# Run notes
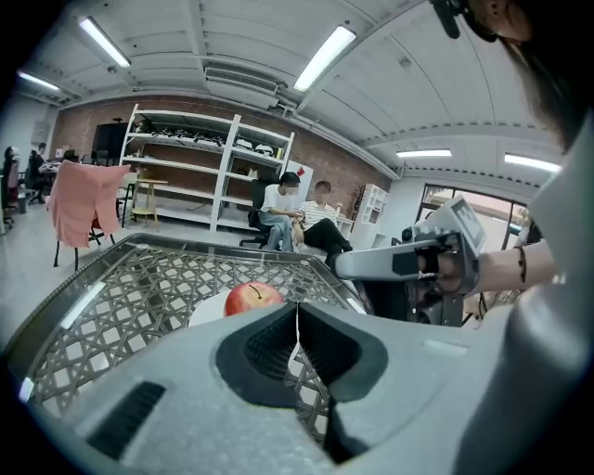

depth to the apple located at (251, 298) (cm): 16
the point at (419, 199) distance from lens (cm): 364
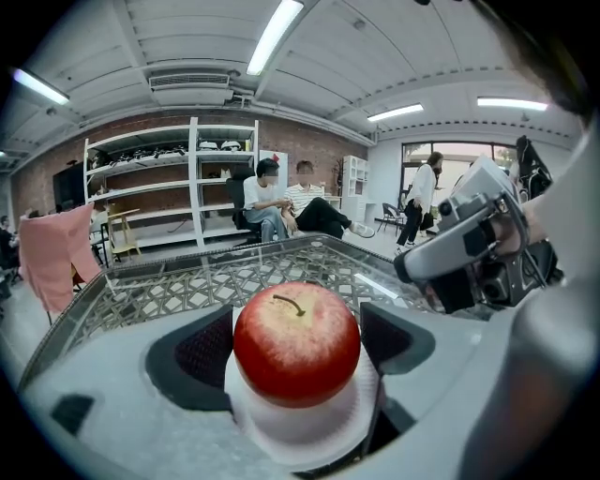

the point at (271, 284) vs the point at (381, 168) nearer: point at (271, 284)
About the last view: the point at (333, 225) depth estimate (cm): 124
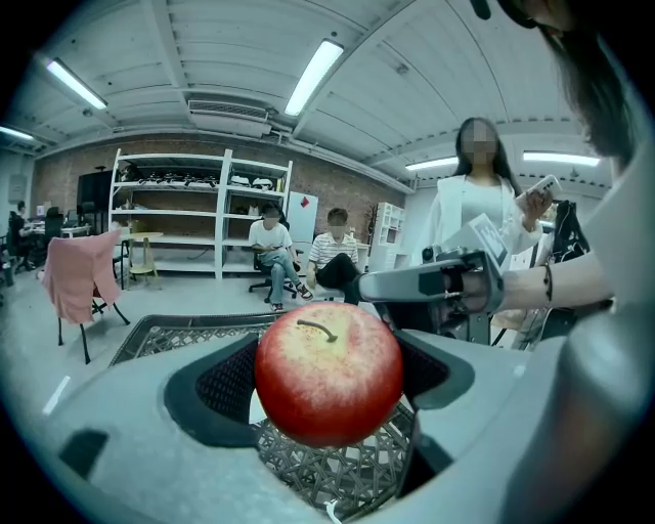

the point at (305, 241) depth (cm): 285
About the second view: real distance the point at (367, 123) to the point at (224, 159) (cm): 394
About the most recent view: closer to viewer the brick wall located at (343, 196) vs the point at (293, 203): point at (293, 203)
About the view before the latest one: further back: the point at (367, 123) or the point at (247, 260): point at (367, 123)
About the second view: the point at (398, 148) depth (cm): 360
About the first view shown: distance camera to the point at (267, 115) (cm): 250
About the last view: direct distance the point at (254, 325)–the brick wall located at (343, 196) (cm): 373
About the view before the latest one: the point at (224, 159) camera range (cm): 225
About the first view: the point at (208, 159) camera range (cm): 236
